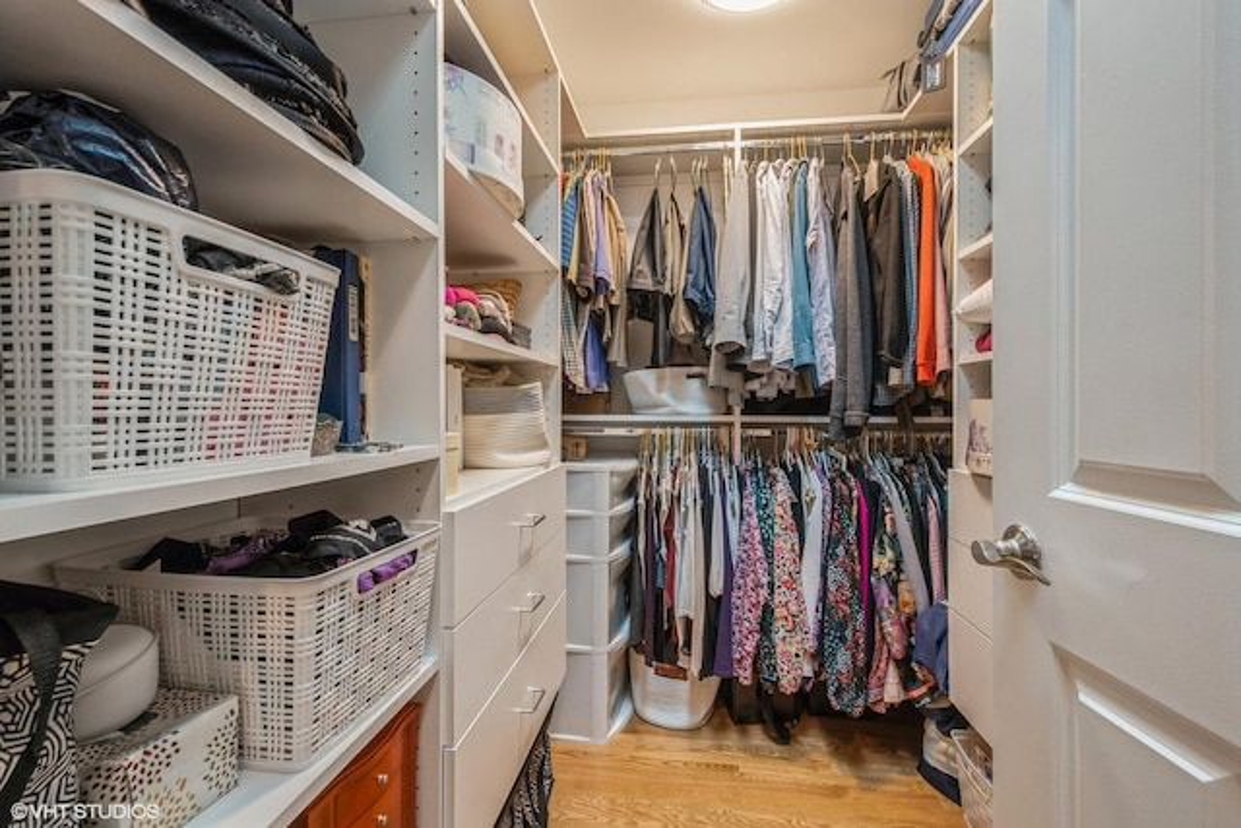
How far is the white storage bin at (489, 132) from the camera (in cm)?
97.8
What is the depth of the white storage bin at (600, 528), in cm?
182.0
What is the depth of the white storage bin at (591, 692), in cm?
186.2
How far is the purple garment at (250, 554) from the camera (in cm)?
65.0
